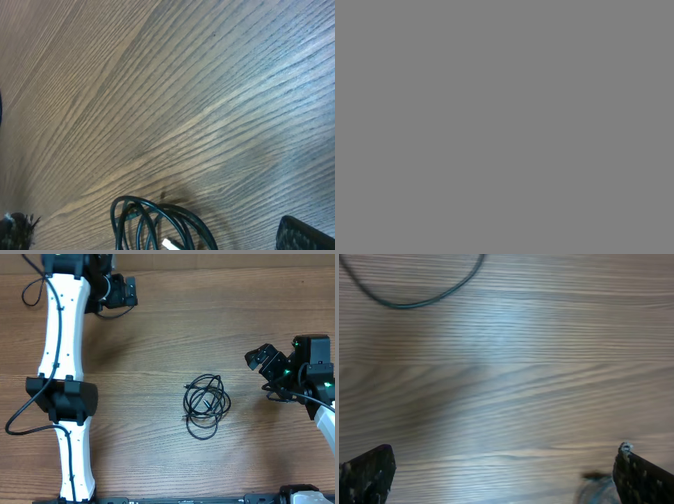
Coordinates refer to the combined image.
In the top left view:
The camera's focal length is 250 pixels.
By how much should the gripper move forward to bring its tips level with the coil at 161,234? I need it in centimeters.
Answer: 14.2 centimeters
